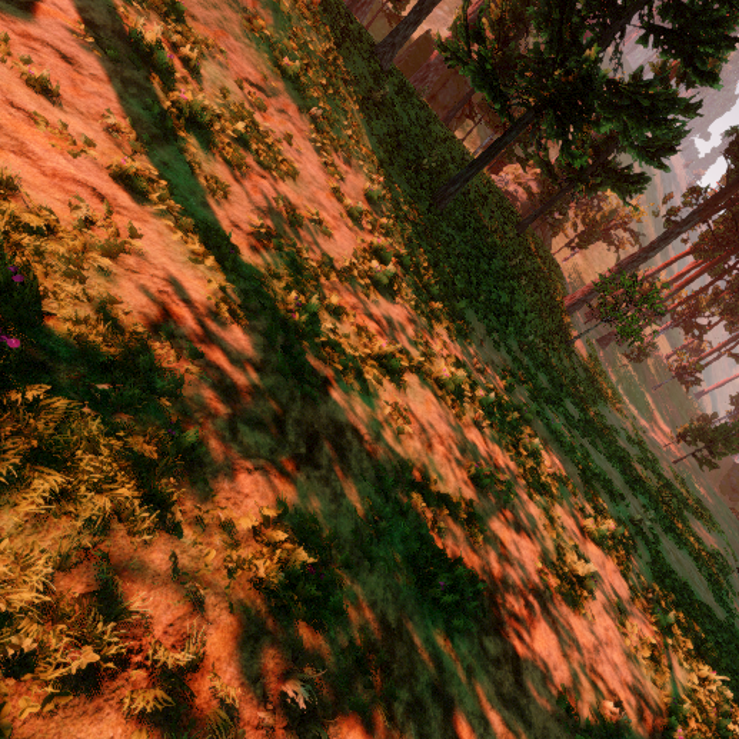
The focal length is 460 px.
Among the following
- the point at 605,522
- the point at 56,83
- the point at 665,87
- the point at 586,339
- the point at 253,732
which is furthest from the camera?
the point at 586,339

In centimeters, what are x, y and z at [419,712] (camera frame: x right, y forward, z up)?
(48, 413, -329)

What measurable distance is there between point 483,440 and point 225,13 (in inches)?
462

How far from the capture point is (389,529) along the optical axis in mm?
5626

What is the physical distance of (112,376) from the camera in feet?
12.6

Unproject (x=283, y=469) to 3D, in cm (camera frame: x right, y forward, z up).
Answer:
(-90, 482, -107)

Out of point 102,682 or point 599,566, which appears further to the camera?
point 599,566

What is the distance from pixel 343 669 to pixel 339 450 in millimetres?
2626

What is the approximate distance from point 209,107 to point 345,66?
854 cm

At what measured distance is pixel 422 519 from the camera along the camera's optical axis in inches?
253

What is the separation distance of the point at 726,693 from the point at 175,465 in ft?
45.7

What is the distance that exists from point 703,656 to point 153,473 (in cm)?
1529

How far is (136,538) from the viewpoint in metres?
3.14

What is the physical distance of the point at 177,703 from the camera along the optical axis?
8.66ft

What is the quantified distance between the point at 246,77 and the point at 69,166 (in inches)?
294

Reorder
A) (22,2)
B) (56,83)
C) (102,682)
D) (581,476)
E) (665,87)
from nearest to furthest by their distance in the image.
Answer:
(102,682) → (56,83) → (22,2) → (581,476) → (665,87)

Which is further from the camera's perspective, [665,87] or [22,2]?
[665,87]

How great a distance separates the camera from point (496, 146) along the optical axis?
1673 cm

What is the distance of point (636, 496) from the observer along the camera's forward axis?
1747 centimetres

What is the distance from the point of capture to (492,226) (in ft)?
80.1

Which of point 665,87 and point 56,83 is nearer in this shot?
point 56,83

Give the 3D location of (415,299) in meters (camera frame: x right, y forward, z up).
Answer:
(1.25, 12.34, 1.82)

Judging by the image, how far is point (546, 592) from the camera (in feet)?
25.5
